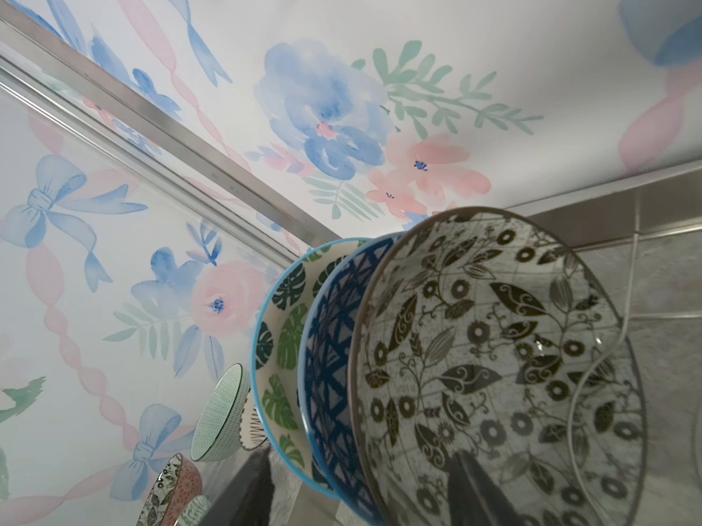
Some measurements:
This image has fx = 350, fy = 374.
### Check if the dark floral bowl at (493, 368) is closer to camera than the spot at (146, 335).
yes

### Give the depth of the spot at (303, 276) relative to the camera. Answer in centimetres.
19

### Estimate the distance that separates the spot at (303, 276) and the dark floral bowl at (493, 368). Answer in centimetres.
10

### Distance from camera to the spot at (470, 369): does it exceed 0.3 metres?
no

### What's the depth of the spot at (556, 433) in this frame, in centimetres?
14

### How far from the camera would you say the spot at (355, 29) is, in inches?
10

